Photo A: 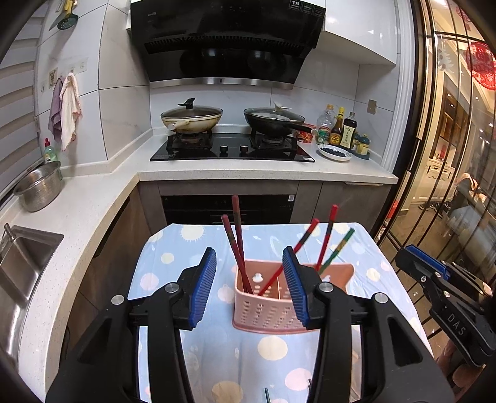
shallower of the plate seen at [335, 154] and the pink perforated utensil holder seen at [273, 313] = The pink perforated utensil holder
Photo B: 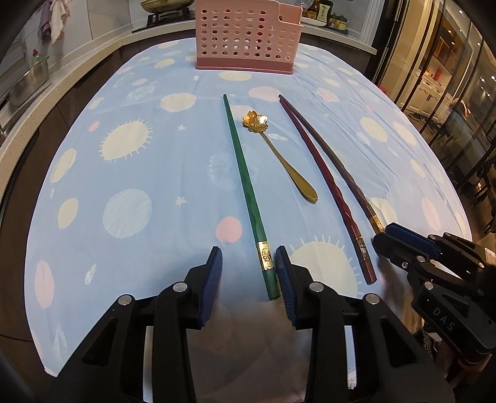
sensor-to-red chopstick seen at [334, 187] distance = 16.1 centimetres
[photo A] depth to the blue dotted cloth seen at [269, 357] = 25.2 centimetres
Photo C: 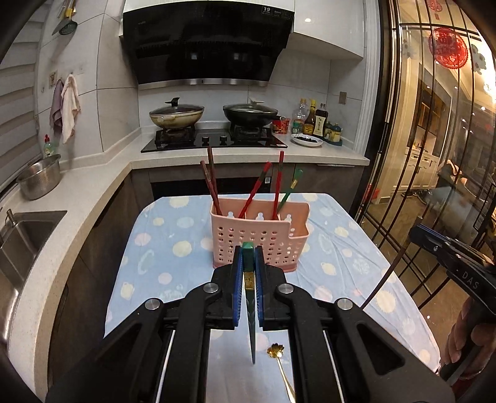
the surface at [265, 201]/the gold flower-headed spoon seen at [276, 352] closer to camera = The gold flower-headed spoon seen at [276, 352]
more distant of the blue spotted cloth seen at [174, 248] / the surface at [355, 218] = The surface at [355, 218]
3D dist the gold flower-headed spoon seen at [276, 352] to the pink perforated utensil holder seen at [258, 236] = 21.1 centimetres
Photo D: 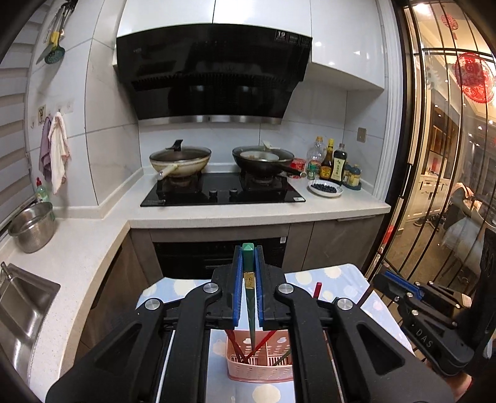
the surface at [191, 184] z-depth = 95.9 centimetres
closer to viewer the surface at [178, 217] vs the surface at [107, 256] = The surface at [107, 256]
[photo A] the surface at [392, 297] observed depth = 33.9 centimetres
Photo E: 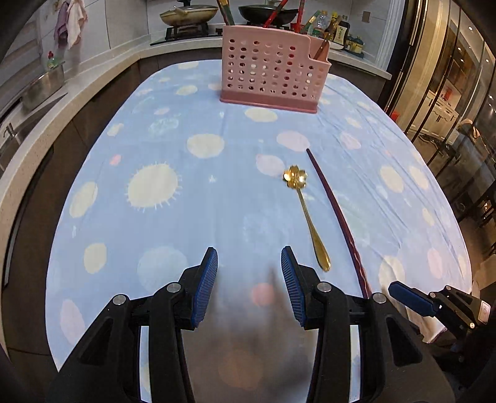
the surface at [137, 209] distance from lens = 17.7 centimetres
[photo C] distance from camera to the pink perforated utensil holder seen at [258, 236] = 33.1 centimetres
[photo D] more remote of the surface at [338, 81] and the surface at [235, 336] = The surface at [338, 81]
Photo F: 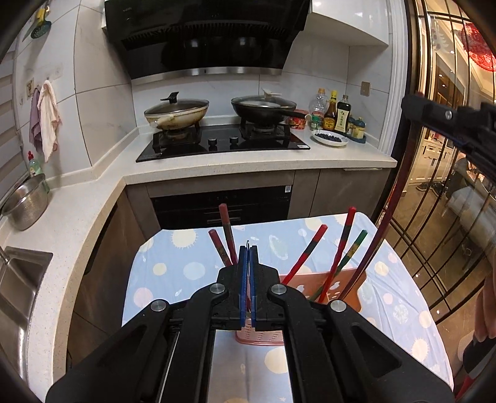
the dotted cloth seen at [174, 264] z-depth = 38.9 centimetres
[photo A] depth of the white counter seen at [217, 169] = 71.2 centimetres
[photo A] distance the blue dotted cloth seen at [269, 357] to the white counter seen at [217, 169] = 62.6 centimetres
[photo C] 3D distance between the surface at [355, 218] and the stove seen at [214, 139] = 110.0 centimetres
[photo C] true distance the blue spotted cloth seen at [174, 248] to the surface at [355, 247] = 48.1 centimetres
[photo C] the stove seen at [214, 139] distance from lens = 101.1 centimetres
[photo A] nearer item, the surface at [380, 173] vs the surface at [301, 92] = The surface at [380, 173]
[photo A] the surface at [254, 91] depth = 107.1 centimetres
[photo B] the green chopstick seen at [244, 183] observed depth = 15.6 centimetres
